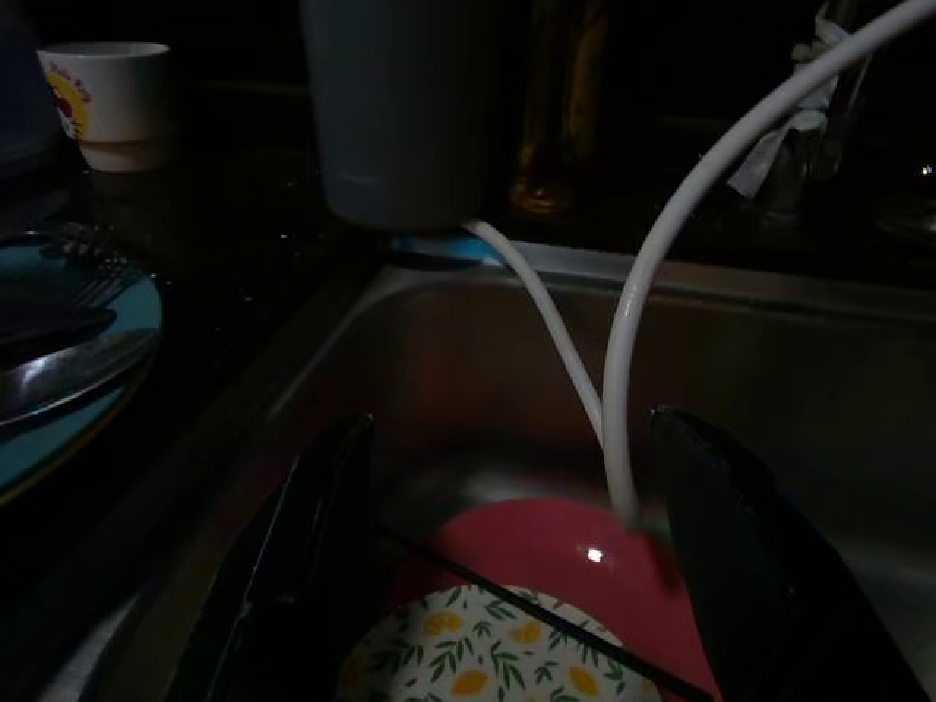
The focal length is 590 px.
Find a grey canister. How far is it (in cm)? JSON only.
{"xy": [398, 66], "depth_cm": 31.6}
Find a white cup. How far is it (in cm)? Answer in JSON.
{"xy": [111, 88], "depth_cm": 41.3}
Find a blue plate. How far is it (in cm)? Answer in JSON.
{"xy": [34, 452], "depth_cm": 16.4}
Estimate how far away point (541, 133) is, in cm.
38.0
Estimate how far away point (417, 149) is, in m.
0.34
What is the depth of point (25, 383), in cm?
19.4
